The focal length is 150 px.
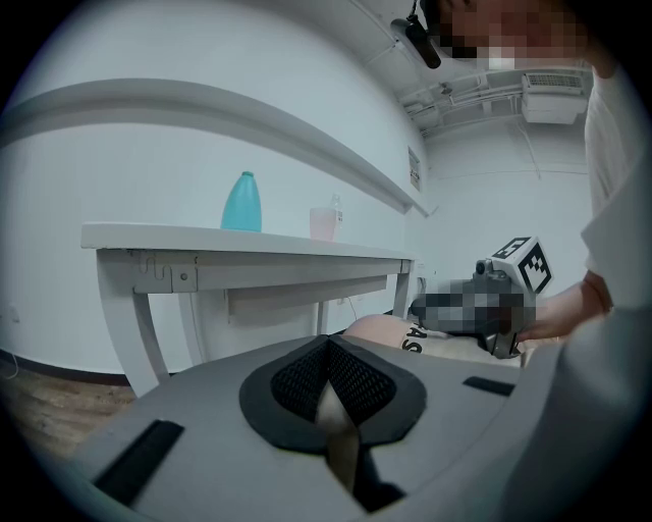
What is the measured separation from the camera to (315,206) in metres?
0.994

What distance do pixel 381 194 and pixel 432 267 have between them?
4.992ft

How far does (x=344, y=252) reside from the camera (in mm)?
289

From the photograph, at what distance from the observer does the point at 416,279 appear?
2.237 m

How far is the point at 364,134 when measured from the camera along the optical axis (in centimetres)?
106.0

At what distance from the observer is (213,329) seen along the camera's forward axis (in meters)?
0.646

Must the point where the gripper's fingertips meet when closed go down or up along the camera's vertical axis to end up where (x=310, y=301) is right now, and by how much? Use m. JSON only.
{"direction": "down", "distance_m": 0.035}

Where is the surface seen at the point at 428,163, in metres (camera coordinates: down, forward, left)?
(-1.780, 2.218, -1.786)

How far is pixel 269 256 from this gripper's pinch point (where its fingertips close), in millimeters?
157

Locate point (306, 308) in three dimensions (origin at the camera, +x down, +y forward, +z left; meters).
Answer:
(0.318, 1.024, 0.159)

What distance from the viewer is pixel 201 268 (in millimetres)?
160

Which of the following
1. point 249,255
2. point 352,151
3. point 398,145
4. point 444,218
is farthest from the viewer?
point 444,218

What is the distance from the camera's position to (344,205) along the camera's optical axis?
3.837 ft

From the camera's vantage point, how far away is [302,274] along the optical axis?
259mm

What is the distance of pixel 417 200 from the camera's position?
6.037ft

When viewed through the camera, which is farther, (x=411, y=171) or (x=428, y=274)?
(x=428, y=274)

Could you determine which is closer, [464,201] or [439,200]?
[464,201]

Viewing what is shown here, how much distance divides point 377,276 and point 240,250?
432 mm

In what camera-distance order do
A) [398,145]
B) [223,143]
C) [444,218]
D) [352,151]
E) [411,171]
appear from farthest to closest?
[444,218]
[411,171]
[398,145]
[352,151]
[223,143]

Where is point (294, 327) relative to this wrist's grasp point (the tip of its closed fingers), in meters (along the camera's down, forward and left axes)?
(0.389, 0.866, 0.239)

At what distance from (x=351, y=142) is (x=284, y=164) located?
55.1cm

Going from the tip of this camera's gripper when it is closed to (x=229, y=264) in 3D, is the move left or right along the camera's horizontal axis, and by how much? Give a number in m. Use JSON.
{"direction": "left", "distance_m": 0.139}

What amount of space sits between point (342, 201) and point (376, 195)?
0.511 meters

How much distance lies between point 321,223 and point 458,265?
2486 mm

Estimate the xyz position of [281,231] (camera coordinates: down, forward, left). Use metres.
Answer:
(-0.175, 0.861, 0.276)

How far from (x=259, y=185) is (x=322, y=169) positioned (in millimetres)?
484

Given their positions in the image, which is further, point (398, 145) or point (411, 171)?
point (411, 171)
